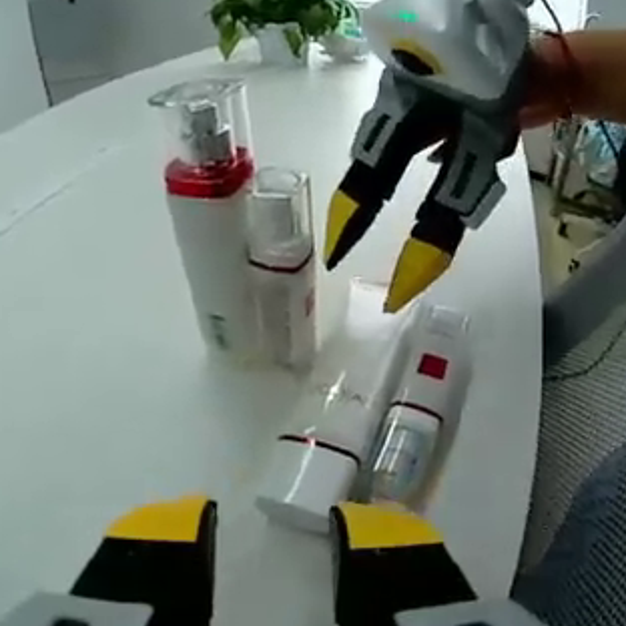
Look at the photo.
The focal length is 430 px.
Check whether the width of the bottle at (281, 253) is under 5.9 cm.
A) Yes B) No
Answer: A) Yes
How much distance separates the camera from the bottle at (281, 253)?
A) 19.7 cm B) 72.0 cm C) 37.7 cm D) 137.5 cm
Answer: A) 19.7 cm
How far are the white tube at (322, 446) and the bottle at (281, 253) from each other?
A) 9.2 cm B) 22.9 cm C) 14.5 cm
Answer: A) 9.2 cm
